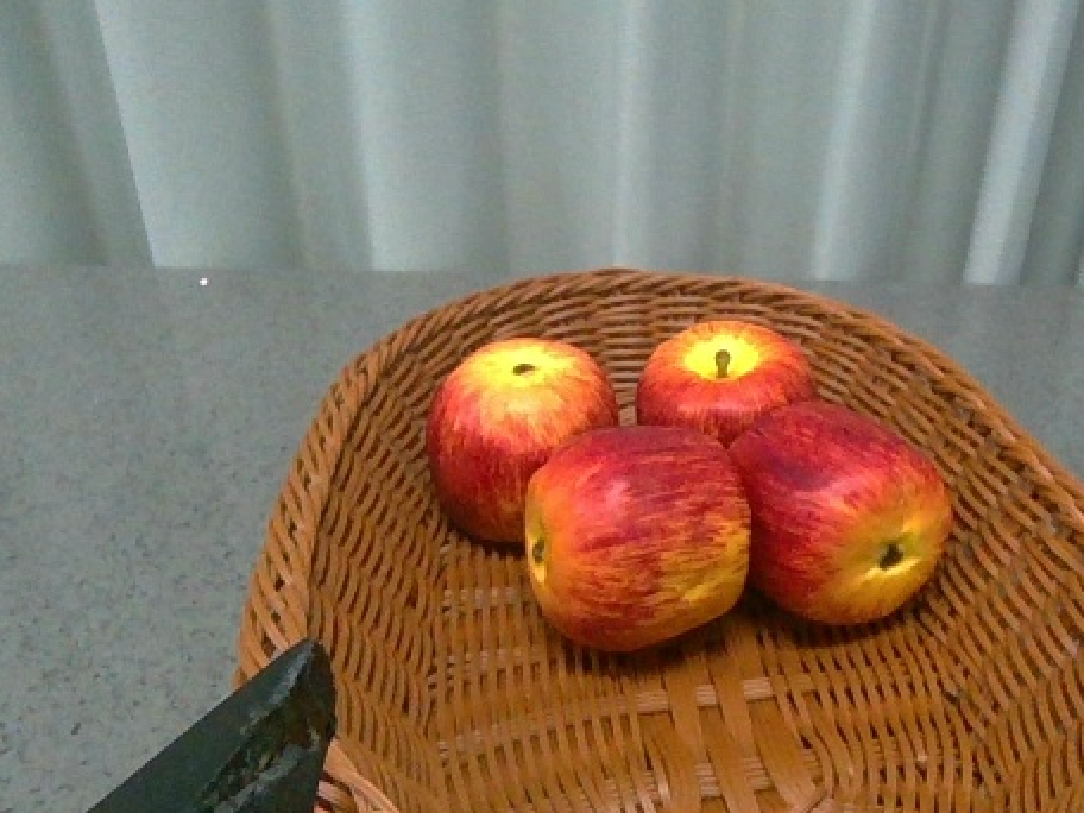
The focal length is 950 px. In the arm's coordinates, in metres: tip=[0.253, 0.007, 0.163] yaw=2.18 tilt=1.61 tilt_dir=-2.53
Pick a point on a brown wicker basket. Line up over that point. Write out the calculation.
Brown wicker basket: pixel (759, 811)
Spot straight below the gripper: below the image
Error right in the image ≈ 0.030 m
Error up in the image ≈ 0.096 m
Image right, in the arm's axes = (cos(yaw), sin(yaw)) = (cos(2.18), sin(2.18)) = (-0.572, 0.820)
Image up, in the arm's axes = (-sin(yaw), cos(yaw)) = (-0.820, -0.572)
Move = error right × image right + error up × image up = 0.030 × (-0.572, 0.820) + 0.096 × (-0.820, -0.572) = (-0.096, -0.030) m
Target = tip + move = (0.253, 0.007) + (-0.096, -0.030) = (0.157, -0.023) m
Length of the move = √((-0.096)² + (-0.030)²) = 0.101 m
Lined up before the move (within 0.02 m)? 0.101 ≥ 0.02, so no
